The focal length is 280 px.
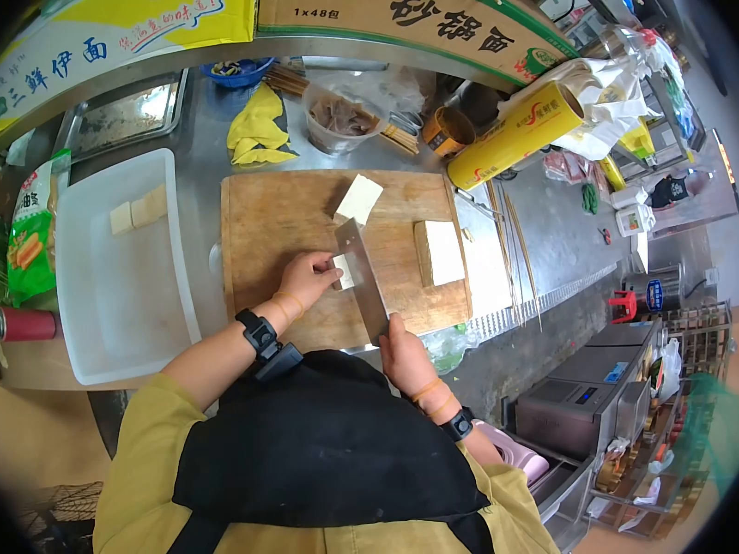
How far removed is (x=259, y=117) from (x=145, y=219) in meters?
0.31

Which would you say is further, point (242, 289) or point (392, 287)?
point (392, 287)

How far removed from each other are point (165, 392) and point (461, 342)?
1053 millimetres

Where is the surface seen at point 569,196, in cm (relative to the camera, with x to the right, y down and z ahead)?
(82.4, -32.3, 90.9)

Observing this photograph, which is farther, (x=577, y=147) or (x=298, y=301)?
(x=577, y=147)

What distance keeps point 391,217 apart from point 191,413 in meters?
0.47

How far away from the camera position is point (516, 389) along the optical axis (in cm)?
170.4

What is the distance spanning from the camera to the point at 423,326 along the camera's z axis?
1.798 ft

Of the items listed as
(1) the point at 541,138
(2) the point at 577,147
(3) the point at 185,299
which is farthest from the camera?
(2) the point at 577,147

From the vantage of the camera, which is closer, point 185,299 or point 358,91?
point 185,299

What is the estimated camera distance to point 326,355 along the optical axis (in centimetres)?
45.5

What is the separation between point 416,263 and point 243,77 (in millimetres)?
574

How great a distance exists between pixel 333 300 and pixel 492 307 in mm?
1496

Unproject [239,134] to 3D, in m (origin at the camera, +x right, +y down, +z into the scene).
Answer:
(-0.251, -0.276, 0.455)

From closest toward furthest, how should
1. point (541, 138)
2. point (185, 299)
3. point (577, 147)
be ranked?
point (185, 299) → point (541, 138) → point (577, 147)

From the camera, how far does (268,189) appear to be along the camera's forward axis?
475 mm

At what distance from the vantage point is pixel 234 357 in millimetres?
293

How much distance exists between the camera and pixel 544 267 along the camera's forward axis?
765 millimetres

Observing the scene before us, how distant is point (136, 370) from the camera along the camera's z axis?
14.03 inches

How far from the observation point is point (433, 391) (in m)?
0.35

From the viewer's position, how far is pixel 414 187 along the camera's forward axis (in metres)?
0.58

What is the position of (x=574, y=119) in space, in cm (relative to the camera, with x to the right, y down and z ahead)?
(34.8, -25.9, 32.4)

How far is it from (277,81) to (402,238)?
46.8 centimetres
